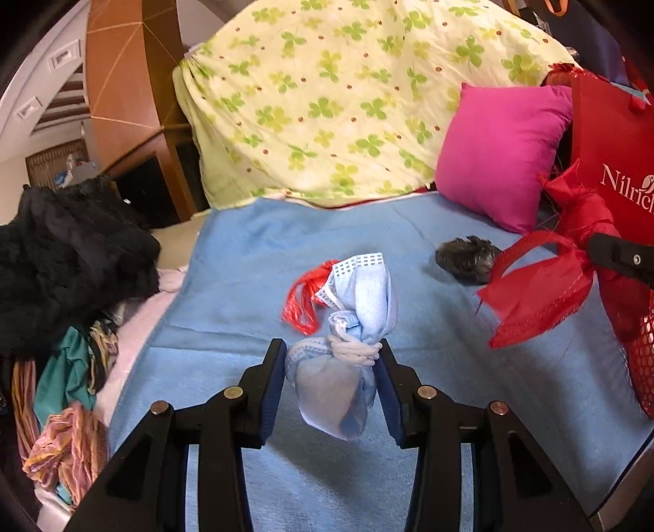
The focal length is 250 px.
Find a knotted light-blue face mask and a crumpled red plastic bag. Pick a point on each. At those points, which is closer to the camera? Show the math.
Knotted light-blue face mask: pixel (352, 311), depth ≈ 10.4 cm
Crumpled red plastic bag: pixel (301, 303), depth ≈ 34.4 cm
Compare the depths: 10.4 < 34.4
Closer to the camera: knotted light-blue face mask
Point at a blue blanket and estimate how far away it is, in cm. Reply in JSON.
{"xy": [254, 262], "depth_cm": 52.1}
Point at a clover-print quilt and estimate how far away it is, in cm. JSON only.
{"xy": [327, 102], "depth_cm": 76.9}
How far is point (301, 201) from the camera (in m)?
0.694
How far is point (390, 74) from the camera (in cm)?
68.3
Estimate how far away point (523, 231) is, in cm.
36.8
